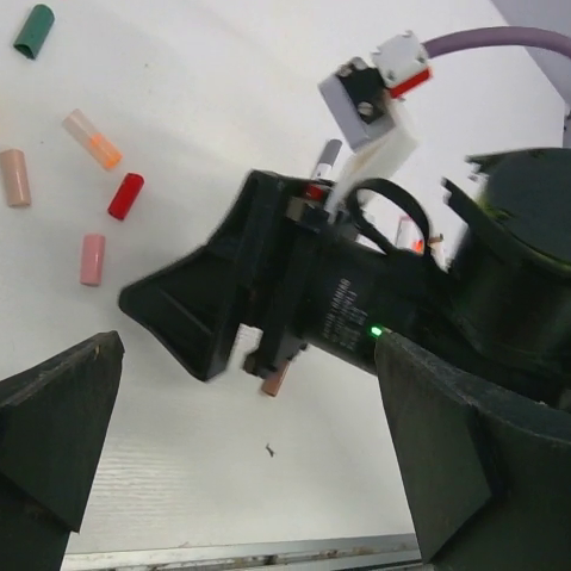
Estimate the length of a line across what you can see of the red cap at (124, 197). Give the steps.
True span ≈ 3.2 cm
Endpoints: (114, 216), (137, 174)
Span in the image = √((137 - 114)² + (216 - 174)²) = 48 px
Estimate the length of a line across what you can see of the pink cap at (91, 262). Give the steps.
True span ≈ 3.2 cm
Endpoints: (89, 285), (94, 234)
Span in the image = √((94 - 89)² + (285 - 234)²) = 51 px
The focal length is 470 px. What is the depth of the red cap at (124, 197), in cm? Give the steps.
Distance from the camera = focal length · true span / span in the image = 470 · 3.2 / 48 = 31.3 cm
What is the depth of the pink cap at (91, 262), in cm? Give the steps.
Distance from the camera = focal length · true span / span in the image = 470 · 3.2 / 51 = 29.5 cm
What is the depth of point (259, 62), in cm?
37.9
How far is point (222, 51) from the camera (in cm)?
35.7
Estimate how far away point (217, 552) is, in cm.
34.2
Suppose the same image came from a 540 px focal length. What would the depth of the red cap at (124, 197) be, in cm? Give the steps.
Distance from the camera = focal length · true span / span in the image = 540 · 3.2 / 48 = 36.0 cm
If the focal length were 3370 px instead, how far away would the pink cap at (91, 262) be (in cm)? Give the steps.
Distance from the camera = focal length · true span / span in the image = 3370 · 3.2 / 51 = 211.5 cm
